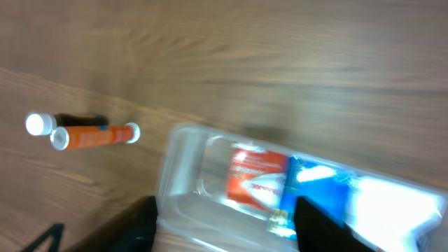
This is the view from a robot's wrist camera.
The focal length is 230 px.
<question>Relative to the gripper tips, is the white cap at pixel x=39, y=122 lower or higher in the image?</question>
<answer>Higher</answer>
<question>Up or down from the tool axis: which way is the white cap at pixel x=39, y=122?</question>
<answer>down</answer>
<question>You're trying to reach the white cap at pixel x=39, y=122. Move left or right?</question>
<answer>left</answer>
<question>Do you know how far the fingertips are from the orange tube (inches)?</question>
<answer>10.2</answer>
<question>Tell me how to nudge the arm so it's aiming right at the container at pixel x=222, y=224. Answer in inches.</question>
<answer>right: 0.0 and down: 7.0</answer>
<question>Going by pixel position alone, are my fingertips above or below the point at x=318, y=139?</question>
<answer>Below</answer>
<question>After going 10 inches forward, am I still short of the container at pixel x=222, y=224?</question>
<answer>Nope</answer>
